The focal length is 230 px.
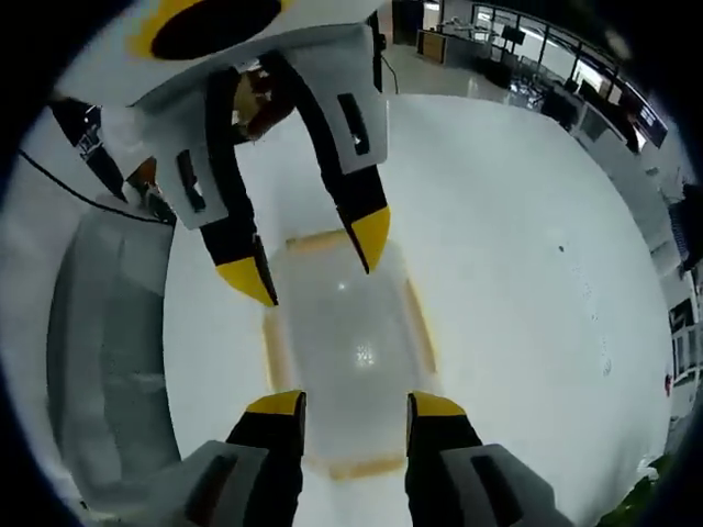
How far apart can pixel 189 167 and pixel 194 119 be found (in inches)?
0.88

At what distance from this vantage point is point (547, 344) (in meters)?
0.195

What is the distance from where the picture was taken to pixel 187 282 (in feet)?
0.850

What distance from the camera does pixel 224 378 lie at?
0.684 feet

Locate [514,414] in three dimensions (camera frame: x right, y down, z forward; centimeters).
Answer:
(17.1, 14.2, 17.1)

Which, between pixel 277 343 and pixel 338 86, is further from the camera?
pixel 277 343

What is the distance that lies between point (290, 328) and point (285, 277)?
0.059 metres

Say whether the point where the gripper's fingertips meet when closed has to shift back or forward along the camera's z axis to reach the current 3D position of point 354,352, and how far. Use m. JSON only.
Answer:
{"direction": "forward", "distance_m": 0.086}

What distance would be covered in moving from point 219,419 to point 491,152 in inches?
22.89

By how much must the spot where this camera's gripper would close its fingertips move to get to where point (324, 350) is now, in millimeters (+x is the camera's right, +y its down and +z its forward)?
(-39, 13, 89)

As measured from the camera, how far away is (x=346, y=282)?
242mm

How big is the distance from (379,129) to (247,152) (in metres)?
0.401

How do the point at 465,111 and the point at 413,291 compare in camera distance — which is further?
the point at 465,111

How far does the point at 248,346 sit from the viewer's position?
0.222 metres

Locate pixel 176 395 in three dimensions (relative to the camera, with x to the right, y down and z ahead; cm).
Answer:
(-22.1, 14.4, 19.9)

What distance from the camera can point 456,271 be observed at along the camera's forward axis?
0.239 meters

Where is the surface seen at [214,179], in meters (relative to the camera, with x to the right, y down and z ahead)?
(-0.056, -0.041, 0.074)

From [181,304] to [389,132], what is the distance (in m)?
0.433

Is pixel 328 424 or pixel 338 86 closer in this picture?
pixel 338 86

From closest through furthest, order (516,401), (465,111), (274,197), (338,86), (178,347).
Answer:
(338,86) < (516,401) < (178,347) < (274,197) < (465,111)

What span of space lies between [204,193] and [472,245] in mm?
269

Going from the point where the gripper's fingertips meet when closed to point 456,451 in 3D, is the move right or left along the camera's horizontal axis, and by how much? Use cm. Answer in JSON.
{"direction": "right", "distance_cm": 2.1}

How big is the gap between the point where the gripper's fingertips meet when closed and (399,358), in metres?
0.089

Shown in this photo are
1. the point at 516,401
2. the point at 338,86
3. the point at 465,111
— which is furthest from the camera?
the point at 465,111

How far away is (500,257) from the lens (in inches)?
9.52

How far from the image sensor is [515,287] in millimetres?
226

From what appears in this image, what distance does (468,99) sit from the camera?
43.4 centimetres
